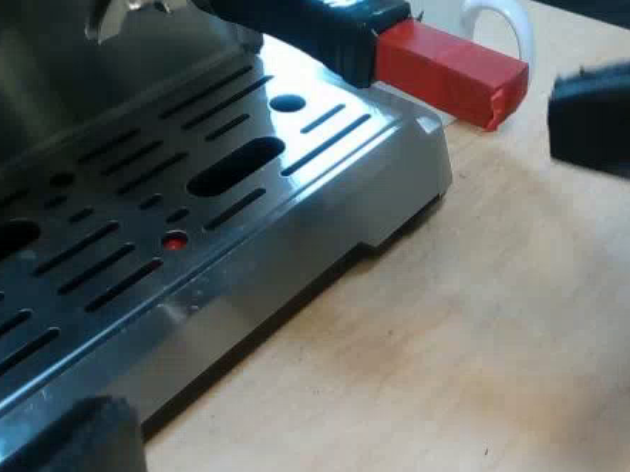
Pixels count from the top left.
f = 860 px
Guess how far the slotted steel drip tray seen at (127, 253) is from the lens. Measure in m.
0.351 m

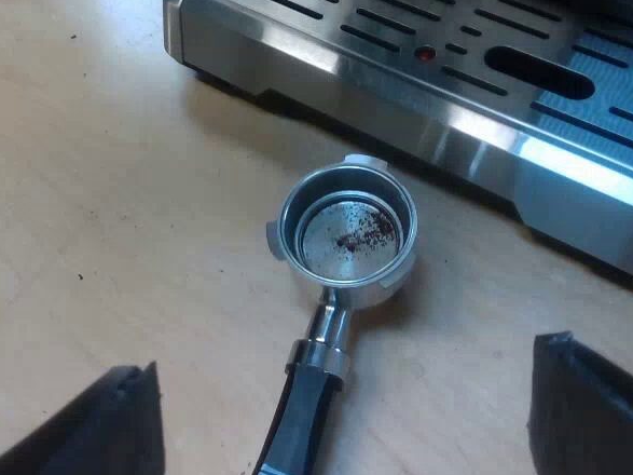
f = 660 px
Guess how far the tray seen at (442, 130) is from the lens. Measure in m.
0.324 m

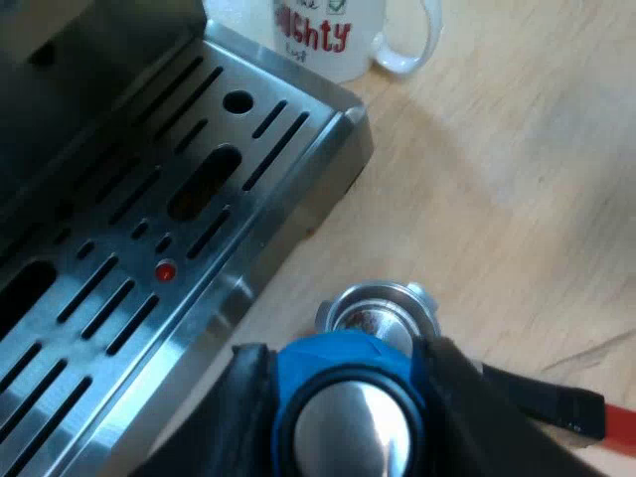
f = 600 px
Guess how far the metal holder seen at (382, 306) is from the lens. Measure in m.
0.315 m

